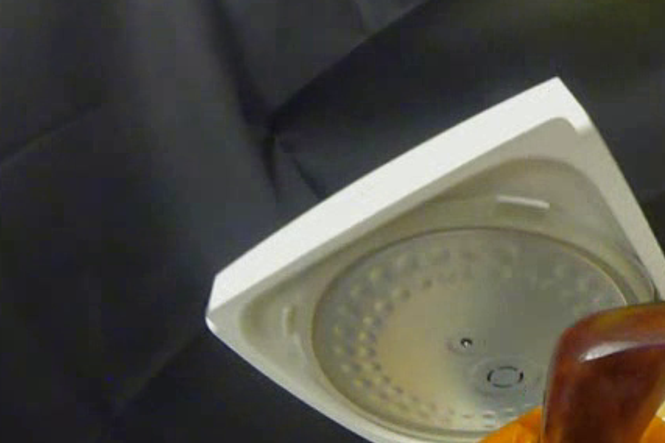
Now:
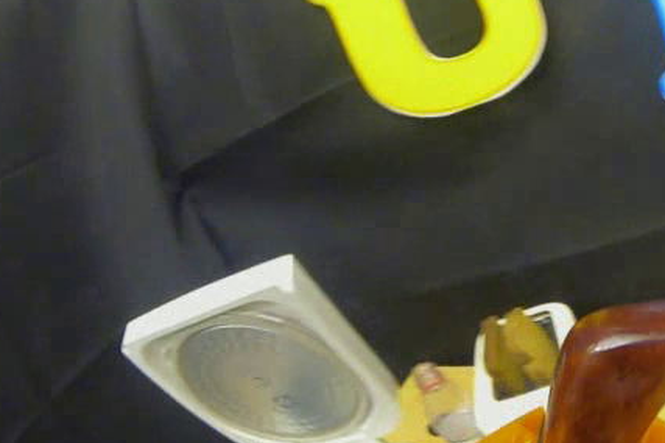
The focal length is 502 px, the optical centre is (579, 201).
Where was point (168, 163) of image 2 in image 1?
[254, 101]
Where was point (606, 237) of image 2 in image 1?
out of view
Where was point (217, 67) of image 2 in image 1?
out of view
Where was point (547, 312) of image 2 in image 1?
out of view
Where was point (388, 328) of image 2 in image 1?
hidden
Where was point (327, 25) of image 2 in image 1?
out of view
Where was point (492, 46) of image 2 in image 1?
out of view
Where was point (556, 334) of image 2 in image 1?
out of view
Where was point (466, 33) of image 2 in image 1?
out of view
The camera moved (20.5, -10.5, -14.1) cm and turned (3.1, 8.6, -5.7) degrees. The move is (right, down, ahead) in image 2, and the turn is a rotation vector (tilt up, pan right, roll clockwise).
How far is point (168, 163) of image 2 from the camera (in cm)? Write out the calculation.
Same point in image 1: (254, 101)
Lens distortion: too large to triangulate
Depth ≈ 67.4 cm
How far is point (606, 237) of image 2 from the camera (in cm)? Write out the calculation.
Same point in image 1: out of view, so can't triangulate
Depth ≈ 70.8 cm
